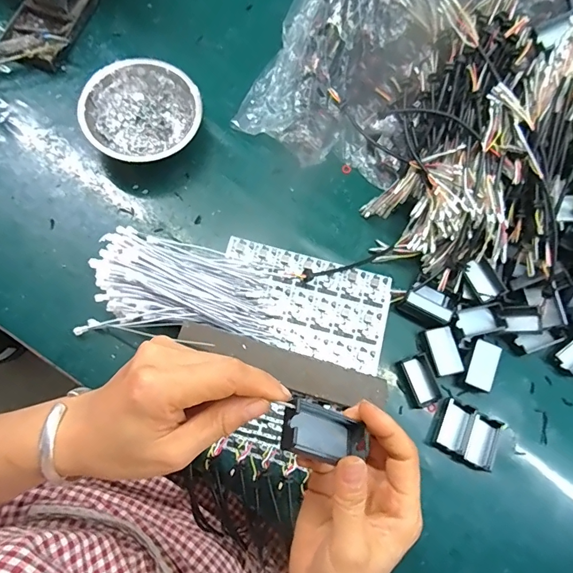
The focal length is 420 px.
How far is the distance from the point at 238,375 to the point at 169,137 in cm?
36.9

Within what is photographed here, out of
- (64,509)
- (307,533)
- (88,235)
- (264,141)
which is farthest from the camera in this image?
(264,141)

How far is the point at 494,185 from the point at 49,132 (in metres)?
0.490

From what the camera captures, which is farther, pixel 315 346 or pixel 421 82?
pixel 421 82

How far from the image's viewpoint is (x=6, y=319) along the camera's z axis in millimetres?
413

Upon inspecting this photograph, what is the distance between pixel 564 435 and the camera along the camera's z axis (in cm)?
45.0

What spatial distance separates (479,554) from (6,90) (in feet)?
2.371

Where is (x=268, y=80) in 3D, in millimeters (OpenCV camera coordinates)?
(-24, -248, 519)

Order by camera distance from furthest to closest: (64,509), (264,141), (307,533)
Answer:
(264,141)
(64,509)
(307,533)

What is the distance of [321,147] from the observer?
0.499 meters

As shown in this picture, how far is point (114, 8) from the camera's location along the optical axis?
532mm

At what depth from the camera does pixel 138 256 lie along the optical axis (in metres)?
0.421

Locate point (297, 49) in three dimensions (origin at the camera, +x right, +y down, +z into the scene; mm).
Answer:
(12, -282, 518)

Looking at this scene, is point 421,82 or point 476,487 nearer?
point 476,487

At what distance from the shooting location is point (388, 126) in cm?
49.7

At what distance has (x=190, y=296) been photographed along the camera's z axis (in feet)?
1.332

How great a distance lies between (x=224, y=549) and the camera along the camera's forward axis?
441 millimetres

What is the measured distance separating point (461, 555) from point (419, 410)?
0.140 metres

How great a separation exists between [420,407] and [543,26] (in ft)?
1.407

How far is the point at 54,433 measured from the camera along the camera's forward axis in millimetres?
240

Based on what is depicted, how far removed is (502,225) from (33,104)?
0.537 m

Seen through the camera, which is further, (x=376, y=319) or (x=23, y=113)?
(x=23, y=113)

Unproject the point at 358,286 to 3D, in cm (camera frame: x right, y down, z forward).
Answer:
(7.5, 0.2, 44.4)
